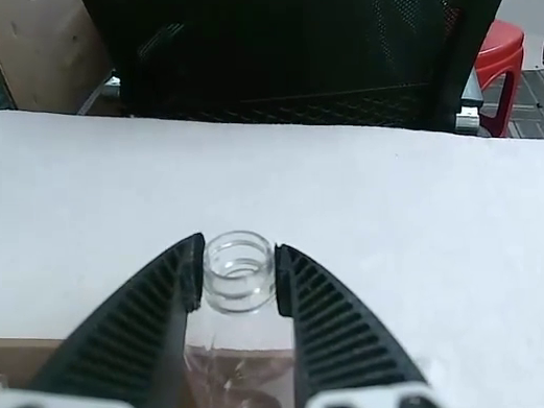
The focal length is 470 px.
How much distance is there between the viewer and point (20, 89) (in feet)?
3.413

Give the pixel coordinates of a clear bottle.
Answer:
[237, 259]

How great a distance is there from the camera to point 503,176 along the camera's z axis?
1.247 ft

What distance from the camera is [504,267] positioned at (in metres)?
0.305

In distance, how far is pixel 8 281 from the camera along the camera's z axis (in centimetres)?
31.0

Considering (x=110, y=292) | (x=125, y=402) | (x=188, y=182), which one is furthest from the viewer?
(x=188, y=182)

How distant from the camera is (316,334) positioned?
0.335ft

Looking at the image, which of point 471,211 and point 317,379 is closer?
point 317,379

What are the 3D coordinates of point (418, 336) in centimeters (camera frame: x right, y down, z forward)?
(8.2, 7.4, 26.5)

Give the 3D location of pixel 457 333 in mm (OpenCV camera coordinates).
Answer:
(104, 73, 266)

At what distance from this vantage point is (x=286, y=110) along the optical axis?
51.5 cm

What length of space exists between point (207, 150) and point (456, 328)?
252 millimetres

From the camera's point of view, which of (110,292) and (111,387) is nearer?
(111,387)

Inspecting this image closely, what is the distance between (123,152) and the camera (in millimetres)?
422

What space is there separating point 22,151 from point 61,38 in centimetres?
84.9

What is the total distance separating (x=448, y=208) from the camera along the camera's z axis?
353 millimetres

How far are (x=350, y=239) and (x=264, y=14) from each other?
0.768 feet

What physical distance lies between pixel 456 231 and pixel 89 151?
1.036 feet
